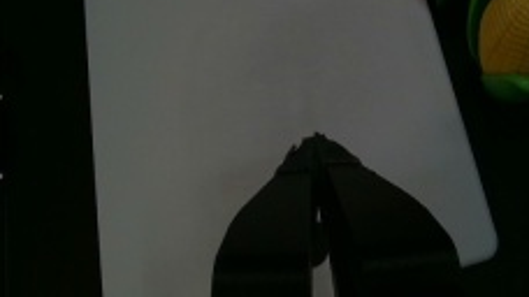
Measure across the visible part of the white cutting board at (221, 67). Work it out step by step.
Actual size ≈ 27.5 cm
Edges: (94, 106), (425, 6)
Apparent size = √((425 − 94)² + (106 − 6)²) = 346 px
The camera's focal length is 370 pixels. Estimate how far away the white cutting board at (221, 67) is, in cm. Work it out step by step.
Distance from the camera = focal length × actual size ÷ apparent size = 370 × 27.5 ÷ 346 = 29.4 cm
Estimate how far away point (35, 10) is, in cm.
35.4
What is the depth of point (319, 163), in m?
0.121
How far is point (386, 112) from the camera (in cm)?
24.6
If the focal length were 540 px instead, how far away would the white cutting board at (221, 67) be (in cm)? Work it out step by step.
Distance from the camera = focal length × actual size ÷ apparent size = 540 × 27.5 ÷ 346 = 42.9 cm
